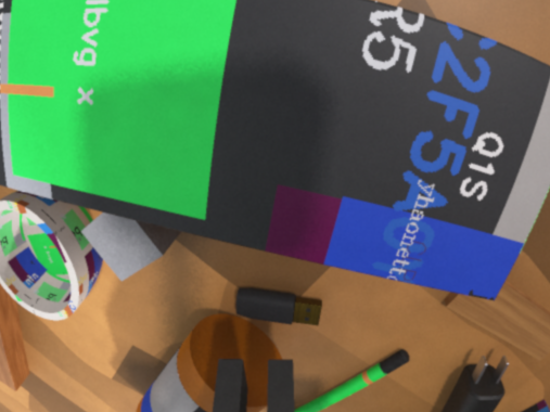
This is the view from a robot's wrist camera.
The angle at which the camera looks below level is 65°.
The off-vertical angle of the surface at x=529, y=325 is 90°.
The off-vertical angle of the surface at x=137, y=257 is 90°.
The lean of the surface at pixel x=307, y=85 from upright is 90°.
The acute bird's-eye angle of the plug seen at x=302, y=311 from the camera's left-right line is 4°.
